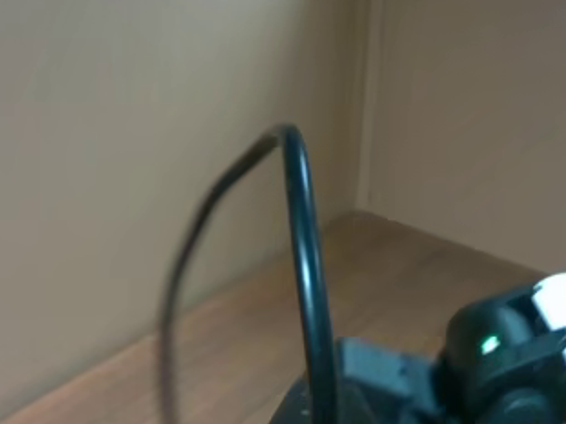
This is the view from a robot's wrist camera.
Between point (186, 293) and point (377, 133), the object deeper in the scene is point (377, 133).
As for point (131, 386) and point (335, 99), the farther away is point (335, 99).
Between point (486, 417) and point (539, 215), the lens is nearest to point (486, 417).
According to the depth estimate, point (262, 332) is 36.2 inches from the camera.
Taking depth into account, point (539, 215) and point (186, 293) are 25.0 inches apart.
